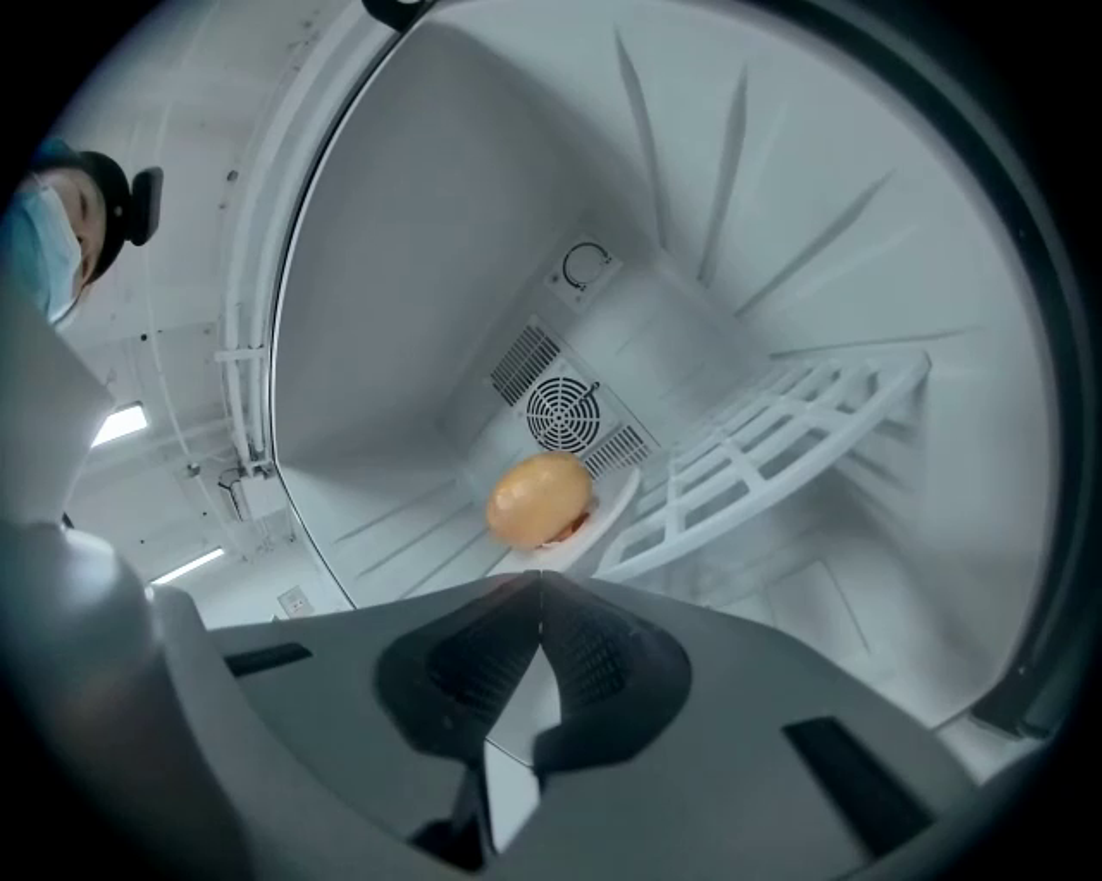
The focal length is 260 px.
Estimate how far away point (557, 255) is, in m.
0.225
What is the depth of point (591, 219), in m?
0.200
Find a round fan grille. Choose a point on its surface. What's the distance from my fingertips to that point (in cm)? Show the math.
Where the fingertips would meet: at (528, 565), depth: about 10.7 cm
Round fan grille: at (563, 413), depth: about 26.9 cm
Ahead = object depth - fingertip depth = 26.9 - 10.7 = 16.2 cm
Right of the fingertips: about 2.7 cm
Down from the fingertips: about -8.4 cm
Straight-line distance = sqrt(ahead^2 + right^2 + down^2) = sqrt(16.2^2 + 2.7^2 + (-8.4)^2) = 18.4 cm
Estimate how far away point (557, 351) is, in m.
0.256
